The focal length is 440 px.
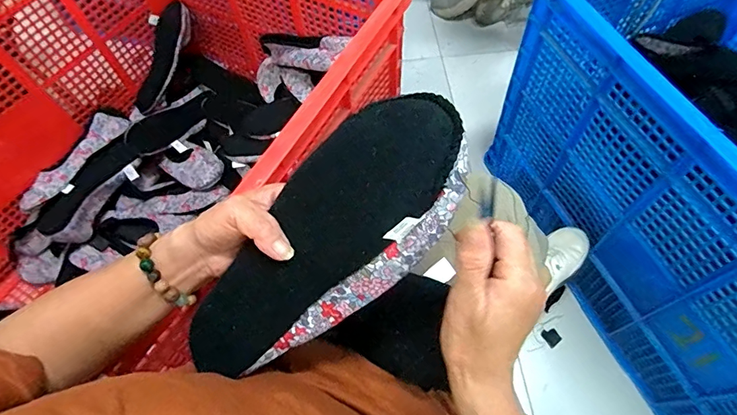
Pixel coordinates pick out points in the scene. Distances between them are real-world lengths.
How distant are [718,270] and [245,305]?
0.64 meters

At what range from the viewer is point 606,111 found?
0.67m

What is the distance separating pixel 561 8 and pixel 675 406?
744 mm

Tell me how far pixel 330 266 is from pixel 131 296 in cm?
16.8

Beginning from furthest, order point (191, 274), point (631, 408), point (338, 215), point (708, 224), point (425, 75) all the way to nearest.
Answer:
point (425, 75)
point (631, 408)
point (708, 224)
point (191, 274)
point (338, 215)

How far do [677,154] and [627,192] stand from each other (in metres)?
0.13

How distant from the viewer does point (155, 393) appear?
0.27 m

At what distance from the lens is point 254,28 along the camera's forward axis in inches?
38.34

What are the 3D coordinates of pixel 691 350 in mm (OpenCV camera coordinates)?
(534, 236, 717)

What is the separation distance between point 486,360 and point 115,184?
3.020 ft

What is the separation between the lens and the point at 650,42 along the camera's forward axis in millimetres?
932

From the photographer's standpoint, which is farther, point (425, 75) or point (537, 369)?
point (425, 75)

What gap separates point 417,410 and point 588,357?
69.5cm

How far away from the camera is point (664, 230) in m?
0.67

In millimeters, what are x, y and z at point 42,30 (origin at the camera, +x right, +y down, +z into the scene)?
(-615, -337, 854)

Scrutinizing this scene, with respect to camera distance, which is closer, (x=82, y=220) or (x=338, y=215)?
(x=338, y=215)

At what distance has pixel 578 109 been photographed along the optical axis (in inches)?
29.04

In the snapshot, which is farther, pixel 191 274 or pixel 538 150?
pixel 538 150

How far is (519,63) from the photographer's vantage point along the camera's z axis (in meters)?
0.84

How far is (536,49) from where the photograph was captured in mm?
778

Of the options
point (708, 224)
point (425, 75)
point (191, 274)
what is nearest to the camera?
point (191, 274)

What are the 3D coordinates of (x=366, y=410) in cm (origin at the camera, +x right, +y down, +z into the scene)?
(-0.1, 16.3, 36.2)

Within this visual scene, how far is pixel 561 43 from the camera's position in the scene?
2.312ft
